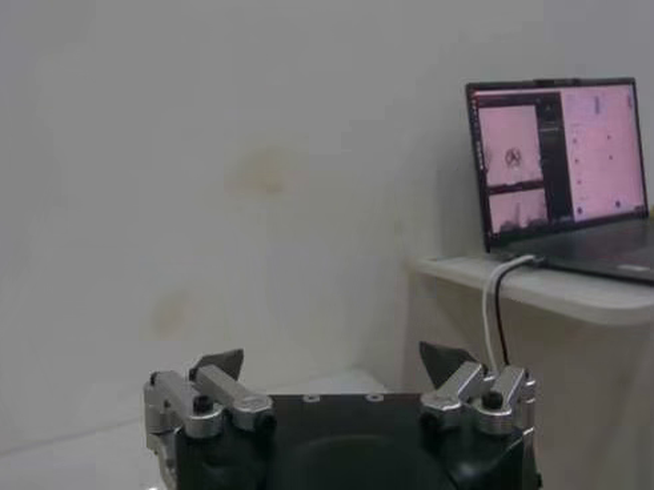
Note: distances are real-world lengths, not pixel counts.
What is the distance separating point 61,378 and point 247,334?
0.821 feet

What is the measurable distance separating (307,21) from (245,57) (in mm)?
109

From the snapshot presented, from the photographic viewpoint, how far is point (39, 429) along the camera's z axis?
0.56m

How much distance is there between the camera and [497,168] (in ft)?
2.19

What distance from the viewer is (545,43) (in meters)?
0.80

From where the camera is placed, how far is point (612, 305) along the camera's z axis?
0.40 m

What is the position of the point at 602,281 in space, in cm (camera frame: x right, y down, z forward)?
(29.7, 4.0, 47.9)

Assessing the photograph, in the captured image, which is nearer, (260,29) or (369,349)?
(260,29)

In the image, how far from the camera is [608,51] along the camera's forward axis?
854 millimetres

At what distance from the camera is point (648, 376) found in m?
0.92

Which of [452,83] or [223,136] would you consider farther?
[452,83]

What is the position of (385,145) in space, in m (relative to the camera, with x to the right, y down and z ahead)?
(0.092, -0.156, 0.700)

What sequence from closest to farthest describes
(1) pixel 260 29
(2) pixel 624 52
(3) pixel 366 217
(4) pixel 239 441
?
(4) pixel 239 441
(1) pixel 260 29
(3) pixel 366 217
(2) pixel 624 52

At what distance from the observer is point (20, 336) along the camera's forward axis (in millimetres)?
542

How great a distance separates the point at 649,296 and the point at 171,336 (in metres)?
0.56

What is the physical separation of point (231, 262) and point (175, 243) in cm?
8.2

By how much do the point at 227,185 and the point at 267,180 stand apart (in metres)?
0.06

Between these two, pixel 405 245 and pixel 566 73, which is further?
pixel 566 73

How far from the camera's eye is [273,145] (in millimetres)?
637

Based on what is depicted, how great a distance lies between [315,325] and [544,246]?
13.89 inches

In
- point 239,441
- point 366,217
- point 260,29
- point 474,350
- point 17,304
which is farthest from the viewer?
point 474,350

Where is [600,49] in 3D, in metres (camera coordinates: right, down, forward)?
(0.516, -0.369, 0.846)

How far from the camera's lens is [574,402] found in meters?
0.86
